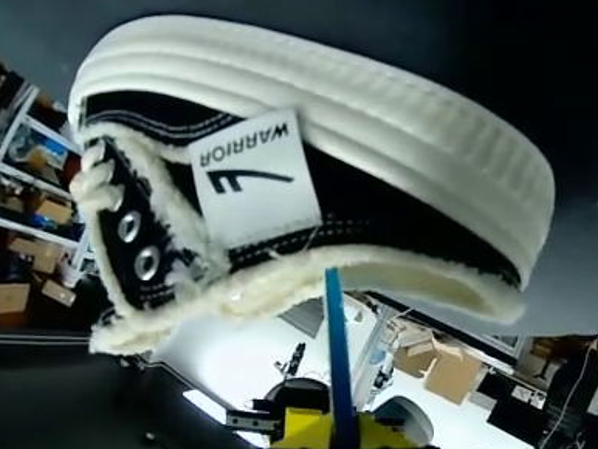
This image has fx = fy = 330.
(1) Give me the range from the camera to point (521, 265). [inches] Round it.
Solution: 3 in
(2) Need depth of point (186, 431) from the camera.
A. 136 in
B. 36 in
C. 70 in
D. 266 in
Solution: A
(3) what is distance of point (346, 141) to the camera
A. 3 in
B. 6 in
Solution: A
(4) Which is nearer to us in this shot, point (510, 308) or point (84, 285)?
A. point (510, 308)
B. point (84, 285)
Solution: A
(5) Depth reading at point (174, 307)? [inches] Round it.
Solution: 3 in
